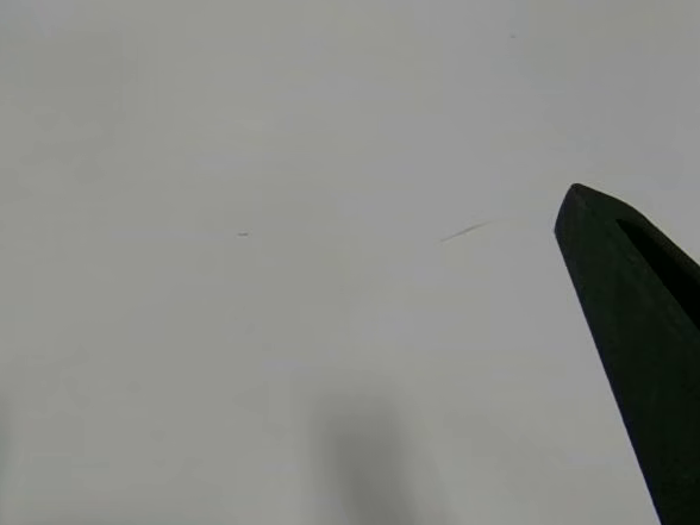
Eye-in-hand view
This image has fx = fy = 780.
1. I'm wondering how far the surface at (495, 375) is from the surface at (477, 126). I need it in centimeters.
12.2 cm
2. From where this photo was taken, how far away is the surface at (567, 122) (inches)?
12.8 in
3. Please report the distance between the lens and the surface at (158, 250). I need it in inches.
10.1 in
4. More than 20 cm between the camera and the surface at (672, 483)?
no
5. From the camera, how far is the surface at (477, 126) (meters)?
0.320 m
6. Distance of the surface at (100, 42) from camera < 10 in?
no
